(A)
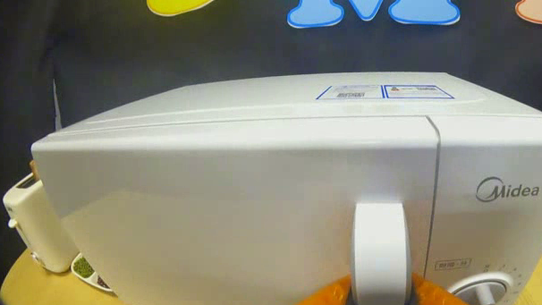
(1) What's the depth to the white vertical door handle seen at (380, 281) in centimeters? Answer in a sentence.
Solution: It's 9.3 cm away.
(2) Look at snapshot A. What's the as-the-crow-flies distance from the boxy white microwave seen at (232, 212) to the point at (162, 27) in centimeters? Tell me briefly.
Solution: Close to 69.1 cm.
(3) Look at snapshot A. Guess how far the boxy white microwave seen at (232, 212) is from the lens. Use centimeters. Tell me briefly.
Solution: 13.6 cm.
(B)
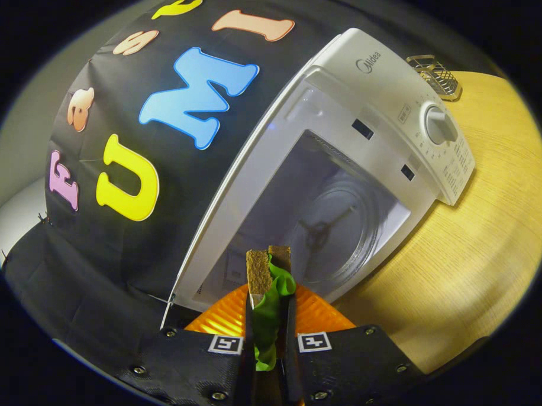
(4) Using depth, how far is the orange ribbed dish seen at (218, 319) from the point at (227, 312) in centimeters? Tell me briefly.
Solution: About 0.8 cm, straight-line.
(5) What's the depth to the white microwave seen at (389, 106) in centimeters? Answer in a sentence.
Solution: Its depth is about 10.2 cm.
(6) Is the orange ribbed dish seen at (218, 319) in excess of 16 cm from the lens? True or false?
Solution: false
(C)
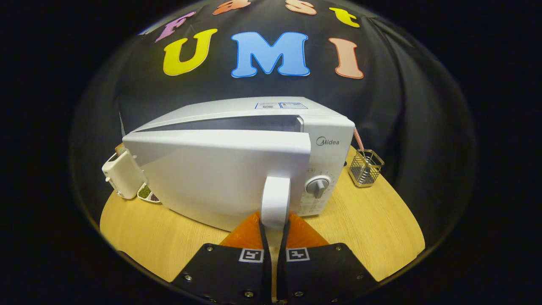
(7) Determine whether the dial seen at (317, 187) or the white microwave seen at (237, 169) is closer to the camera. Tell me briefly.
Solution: the white microwave
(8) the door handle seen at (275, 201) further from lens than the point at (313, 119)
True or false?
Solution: false
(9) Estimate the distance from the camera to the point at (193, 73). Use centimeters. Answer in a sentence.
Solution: The point at (193, 73) sits about 44.2 cm away.
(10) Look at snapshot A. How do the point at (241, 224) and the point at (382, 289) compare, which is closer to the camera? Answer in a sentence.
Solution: The point at (382, 289) is in front.
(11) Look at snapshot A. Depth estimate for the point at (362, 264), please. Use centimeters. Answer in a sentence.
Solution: It's roughly 9.6 cm from the lens.
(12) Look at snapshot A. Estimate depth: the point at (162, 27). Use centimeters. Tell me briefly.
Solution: 64.2 cm or so.
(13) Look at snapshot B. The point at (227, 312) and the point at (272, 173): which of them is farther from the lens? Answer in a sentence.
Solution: My answer is the point at (272, 173).
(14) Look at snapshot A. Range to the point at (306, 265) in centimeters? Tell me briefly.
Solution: About 13.7 cm from the camera.
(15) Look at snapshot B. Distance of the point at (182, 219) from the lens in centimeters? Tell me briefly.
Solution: Estimated at 65.3 cm.
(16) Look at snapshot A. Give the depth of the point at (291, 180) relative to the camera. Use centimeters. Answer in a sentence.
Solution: It's 12.0 cm away.
